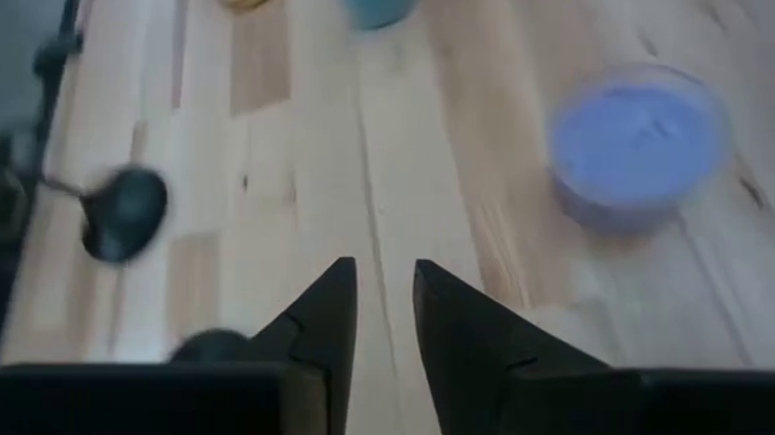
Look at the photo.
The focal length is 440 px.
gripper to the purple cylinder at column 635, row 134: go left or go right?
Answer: right
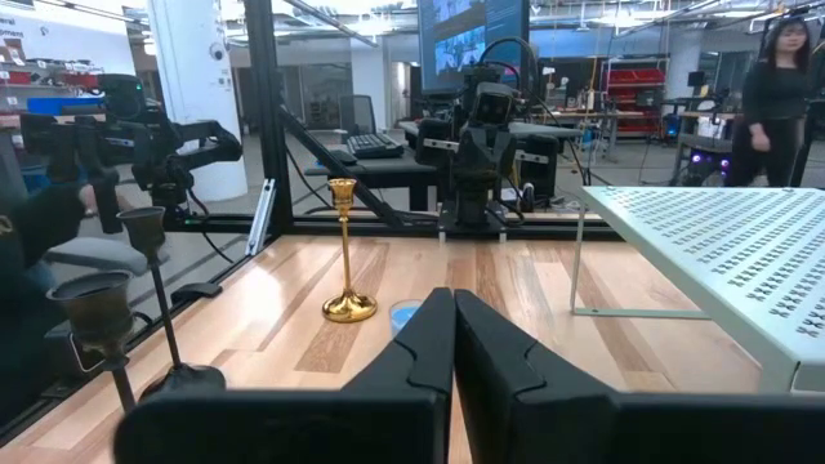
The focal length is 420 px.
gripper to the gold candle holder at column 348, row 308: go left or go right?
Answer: left
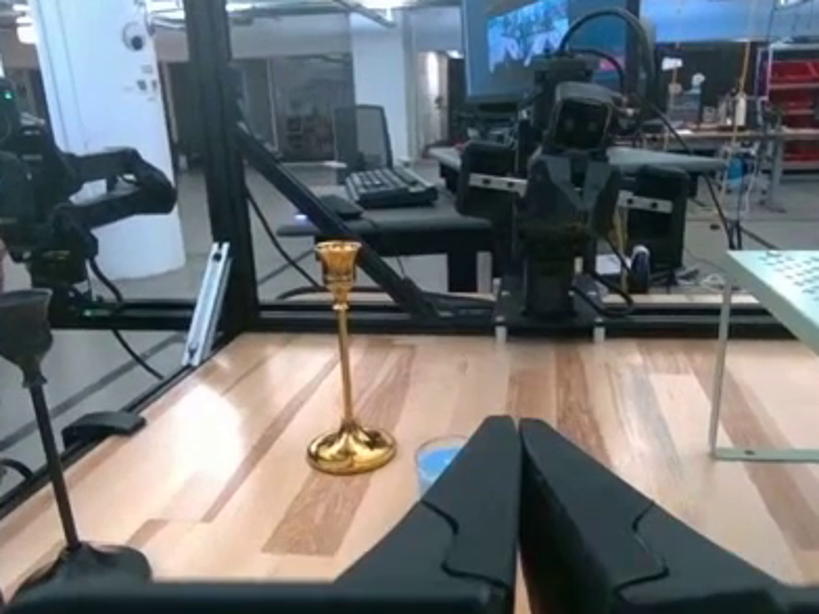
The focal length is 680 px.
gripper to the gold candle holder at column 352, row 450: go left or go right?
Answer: left
